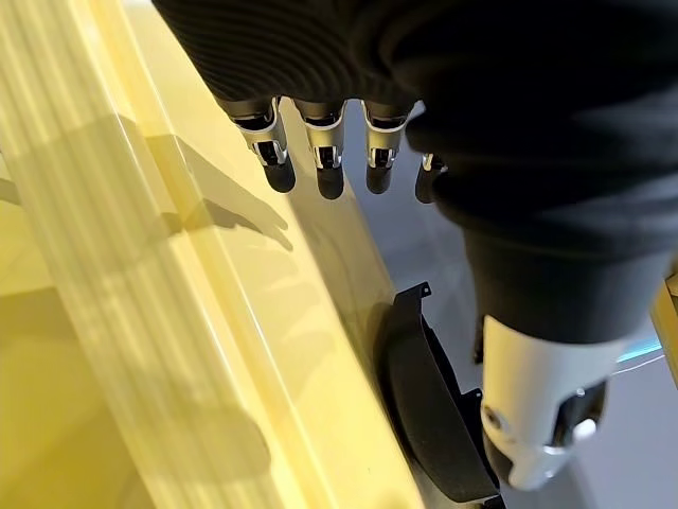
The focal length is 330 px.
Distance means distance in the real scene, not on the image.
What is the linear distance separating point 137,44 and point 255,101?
5.9cm

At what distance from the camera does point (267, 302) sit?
5.61 inches

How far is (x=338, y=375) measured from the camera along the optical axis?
19.1 centimetres

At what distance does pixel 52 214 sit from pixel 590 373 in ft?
0.467

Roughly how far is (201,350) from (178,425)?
0.078 feet

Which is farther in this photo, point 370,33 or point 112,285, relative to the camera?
point 112,285

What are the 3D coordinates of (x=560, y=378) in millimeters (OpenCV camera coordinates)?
(40, 19, 62)

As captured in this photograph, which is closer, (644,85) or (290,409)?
(644,85)

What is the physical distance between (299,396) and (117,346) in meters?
0.067

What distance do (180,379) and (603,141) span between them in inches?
4.37

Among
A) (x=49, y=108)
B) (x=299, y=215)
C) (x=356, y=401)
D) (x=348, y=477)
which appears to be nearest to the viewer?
(x=49, y=108)

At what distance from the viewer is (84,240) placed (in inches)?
3.90

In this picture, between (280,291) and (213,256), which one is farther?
(280,291)

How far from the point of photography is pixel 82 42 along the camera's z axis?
0.098 m

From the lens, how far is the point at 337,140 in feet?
0.527

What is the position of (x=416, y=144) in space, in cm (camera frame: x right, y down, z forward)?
(1.4, -2.5, 6.4)

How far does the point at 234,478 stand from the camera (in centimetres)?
9.9

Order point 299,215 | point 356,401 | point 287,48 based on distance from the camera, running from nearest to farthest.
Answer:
point 287,48 → point 356,401 → point 299,215

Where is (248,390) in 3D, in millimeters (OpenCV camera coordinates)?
(-30, 36, 103)

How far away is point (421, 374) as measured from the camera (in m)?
0.248

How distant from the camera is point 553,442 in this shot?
70 mm

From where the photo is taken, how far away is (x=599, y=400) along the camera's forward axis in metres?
0.065

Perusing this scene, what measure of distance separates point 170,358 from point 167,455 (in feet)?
0.095
